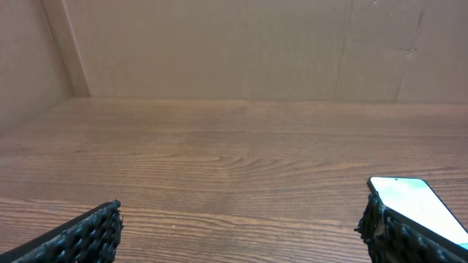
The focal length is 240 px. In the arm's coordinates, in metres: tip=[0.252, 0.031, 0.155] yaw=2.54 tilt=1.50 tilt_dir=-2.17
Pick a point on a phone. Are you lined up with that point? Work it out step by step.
Phone: at (408, 196)
Going straight down, the gripper lands: below the image
Gap right in the image ~ 0.226 m
Gap up in the image ~ 0.161 m
Image right, in the arm's axes = (cos(yaw), sin(yaw)) = (cos(2.54), sin(2.54)) = (-0.824, 0.566)
Image up, in the arm's axes = (-sin(yaw), cos(yaw)) = (-0.566, -0.824)
Move = gap right * image right + gap up * image up = 0.226 * (-0.824, 0.566) + 0.161 * (-0.566, -0.824) = (-0.277, -0.005) m
Target = tip + move = (0.252, 0.031) + (-0.277, -0.005) = (-0.025, 0.026) m
Distance to move = sqrt((-0.277)**2 + (-0.005)**2) = 0.277 m
Lined up (within 0.02 m)? 0.277 >= 0.02, so no
